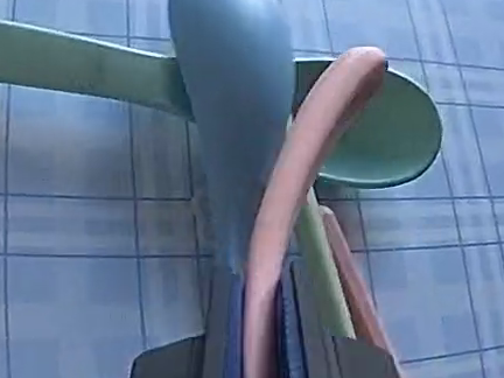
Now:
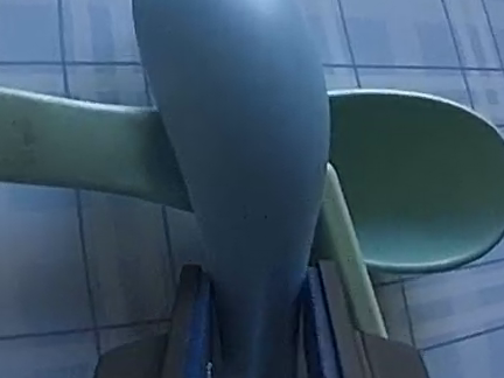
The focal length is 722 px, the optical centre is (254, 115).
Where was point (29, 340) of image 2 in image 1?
[91, 200]
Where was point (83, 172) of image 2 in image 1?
[132, 87]
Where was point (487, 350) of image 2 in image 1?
[429, 262]
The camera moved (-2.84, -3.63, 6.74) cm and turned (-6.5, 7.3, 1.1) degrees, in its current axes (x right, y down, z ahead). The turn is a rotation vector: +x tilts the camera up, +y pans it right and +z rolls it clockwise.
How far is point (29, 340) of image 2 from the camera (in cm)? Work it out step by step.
Same point in image 1: (91, 200)
Lens distortion: too large to triangulate
Depth by eye ≈ 11.6 cm
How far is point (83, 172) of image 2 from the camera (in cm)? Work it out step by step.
Same point in image 1: (132, 87)
Lens distortion: small
Without the rotation = (132, 87) rotated by (6.5, -7.3, -1.1) degrees = (31, 5)
Shift in y = 5 − 172 = -167 px
Pixels from centre = 5 − 115 = -110 px
Depth = (focal length × move down − pixels from centre × move ahead) / shift = (722 × (-3.63) − (-110) × 6.74) / (-167) = (-2620.86 − (-741.4)) / (-167) = -1879.46 / (-167) = 11.3 cm
